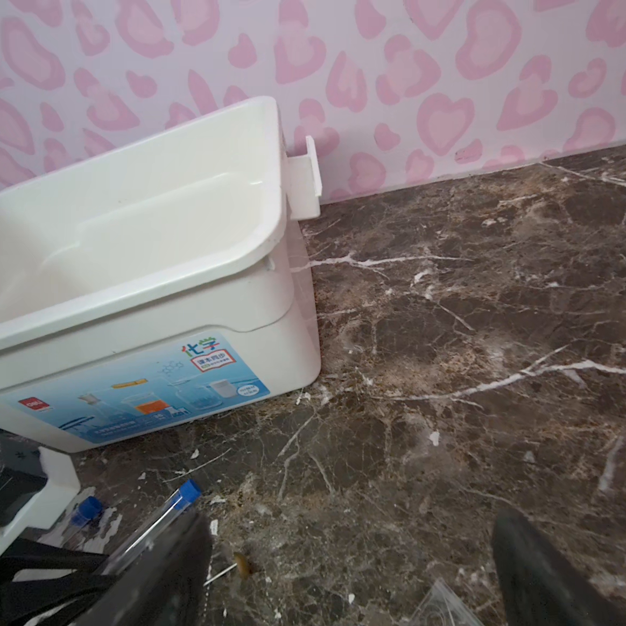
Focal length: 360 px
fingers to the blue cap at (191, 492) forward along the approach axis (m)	0.15
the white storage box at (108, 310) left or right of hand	left
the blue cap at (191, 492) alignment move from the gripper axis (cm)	left by 13; down by 17
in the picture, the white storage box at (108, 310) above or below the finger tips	above
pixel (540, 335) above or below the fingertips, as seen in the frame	above
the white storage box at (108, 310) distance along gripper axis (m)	0.13
